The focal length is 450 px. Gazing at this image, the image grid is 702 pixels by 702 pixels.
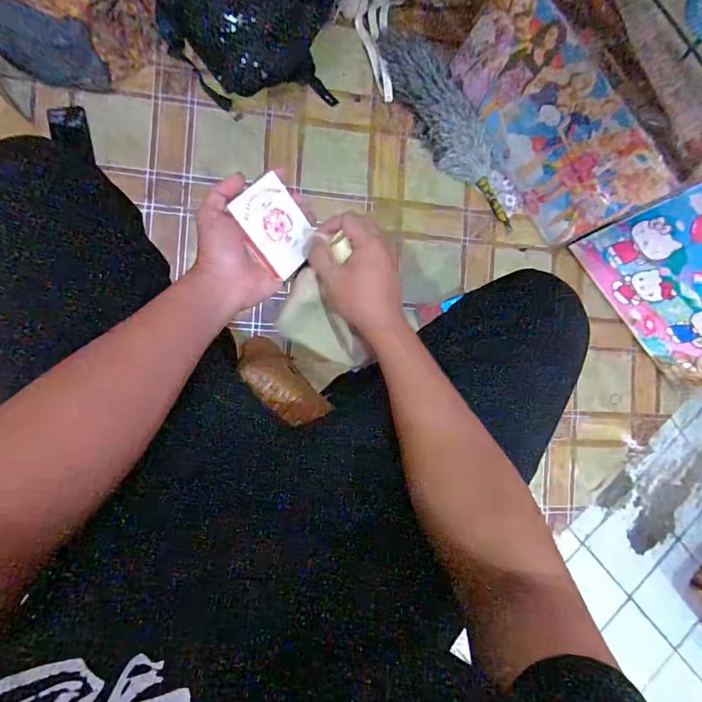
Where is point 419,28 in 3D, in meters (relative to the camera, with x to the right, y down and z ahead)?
(0.155, -0.735, 1.019)

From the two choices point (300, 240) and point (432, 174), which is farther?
point (432, 174)

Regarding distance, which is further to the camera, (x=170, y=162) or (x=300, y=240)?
(x=170, y=162)

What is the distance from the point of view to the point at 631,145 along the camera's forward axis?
80.5cm

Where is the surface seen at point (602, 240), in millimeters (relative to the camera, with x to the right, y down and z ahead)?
(581, -255, 1032)

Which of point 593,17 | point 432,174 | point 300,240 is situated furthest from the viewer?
point 432,174

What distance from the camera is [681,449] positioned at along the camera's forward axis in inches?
46.10

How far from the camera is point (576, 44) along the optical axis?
31.02 inches

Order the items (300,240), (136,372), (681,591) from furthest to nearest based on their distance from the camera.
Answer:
(681,591) → (300,240) → (136,372)

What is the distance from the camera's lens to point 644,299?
1.067m

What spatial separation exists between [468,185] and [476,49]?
268 millimetres

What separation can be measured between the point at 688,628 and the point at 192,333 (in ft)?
4.900

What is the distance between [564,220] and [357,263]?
80.1 cm

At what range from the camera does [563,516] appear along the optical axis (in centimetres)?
110.8

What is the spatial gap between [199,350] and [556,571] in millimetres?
352

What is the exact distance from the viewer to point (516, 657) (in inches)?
12.55

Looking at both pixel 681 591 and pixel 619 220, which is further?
pixel 681 591

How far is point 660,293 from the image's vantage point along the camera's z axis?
102.8 centimetres

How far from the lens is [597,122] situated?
0.836 metres

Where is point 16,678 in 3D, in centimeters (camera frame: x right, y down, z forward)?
(-12.3, 12.1, 16.4)

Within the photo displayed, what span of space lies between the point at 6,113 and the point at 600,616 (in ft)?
5.790

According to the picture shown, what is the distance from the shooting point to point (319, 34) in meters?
0.969

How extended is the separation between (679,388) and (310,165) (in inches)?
41.95
